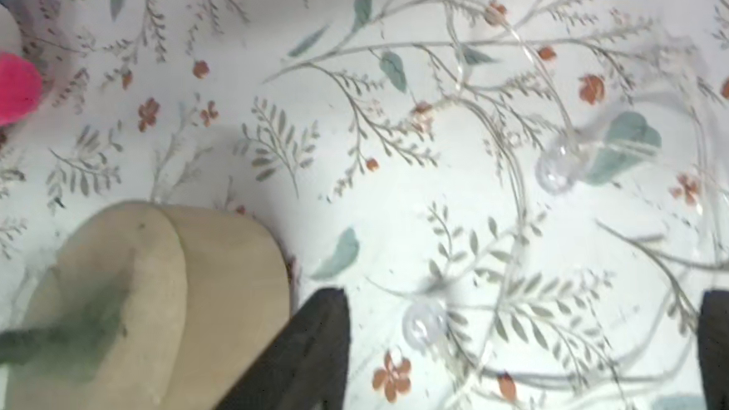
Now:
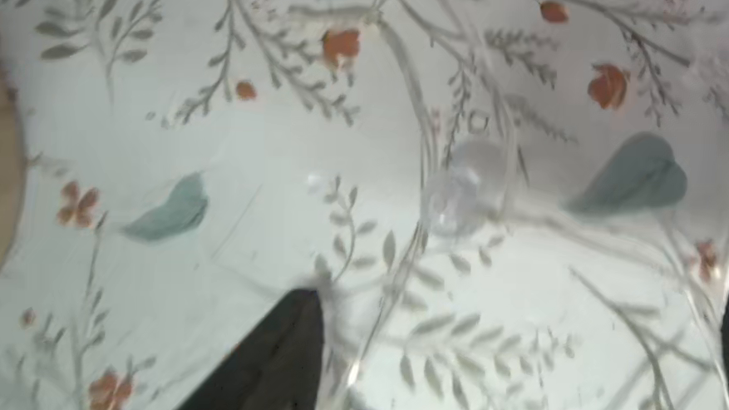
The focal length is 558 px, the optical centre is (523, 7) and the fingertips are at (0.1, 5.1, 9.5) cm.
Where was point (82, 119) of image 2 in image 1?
[283, 211]
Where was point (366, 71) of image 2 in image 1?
[440, 129]
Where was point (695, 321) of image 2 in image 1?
[692, 235]
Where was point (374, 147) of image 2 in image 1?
[454, 176]
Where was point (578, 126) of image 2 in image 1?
[579, 121]
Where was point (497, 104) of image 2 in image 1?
[523, 124]
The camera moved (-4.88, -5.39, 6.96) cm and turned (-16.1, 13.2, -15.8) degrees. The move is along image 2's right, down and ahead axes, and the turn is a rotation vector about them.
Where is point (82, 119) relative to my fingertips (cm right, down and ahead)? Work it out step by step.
In image 1: (283, 211)
Lens distortion: small, but non-square pixels can throw off triangulation
Estimated depth ≈ 16.6 cm
Right of the camera ≈ -13.2 cm
Down from the camera ≈ 3.1 cm
From the fingertips = (right, down, depth) - fingertips = (-13.2, 3.1, 16.6) - (0.1, 5.1, 9.5) = (-13.3, -2.0, 7.1) cm
Between the fingers? no
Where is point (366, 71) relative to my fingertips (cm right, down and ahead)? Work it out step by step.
In image 1: (440, 129)
Lens distortion: small
Corrected for the turn = (440, 129) rotated by (16.1, -13.2, 15.8) degrees = (294, -73)
Shift in y = -73 - 71 = -144 px
Pixels from centre = -73 - 7 = -80 px
Depth = (focal length * move down - pixels from centre * move ahead) / shift = (558 * (-5.39) - (-80) * 6.96) / (-144) = (-3007.62 - (-556.8)) / (-144) = -2450.82 / (-144) = 17.0 cm
Right of the camera ≈ -4.8 cm
Down from the camera ≈ 1.8 cm
From the fingertips = (right, down, depth) - fingertips = (-4.8, 1.8, 17.0) - (0.1, 5.1, 9.5) = (-4.9, -3.3, 7.5) cm
Between the fingers? no
